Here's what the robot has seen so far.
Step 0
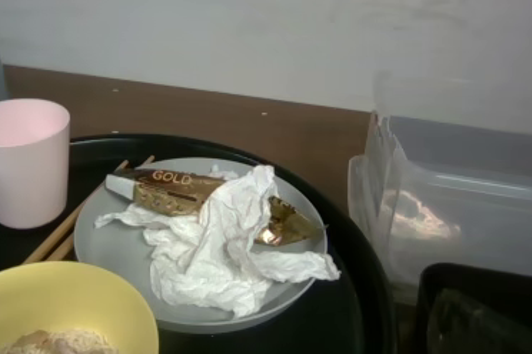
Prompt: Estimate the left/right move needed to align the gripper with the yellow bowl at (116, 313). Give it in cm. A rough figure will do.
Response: 5 left

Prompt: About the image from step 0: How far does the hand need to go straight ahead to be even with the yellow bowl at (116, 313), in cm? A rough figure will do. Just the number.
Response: 13

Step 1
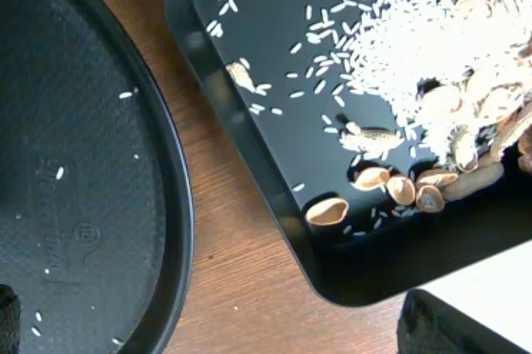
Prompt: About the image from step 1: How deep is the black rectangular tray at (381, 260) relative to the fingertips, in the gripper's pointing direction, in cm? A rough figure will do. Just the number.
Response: 13

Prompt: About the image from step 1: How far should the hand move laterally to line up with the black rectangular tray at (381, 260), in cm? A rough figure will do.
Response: 9 right

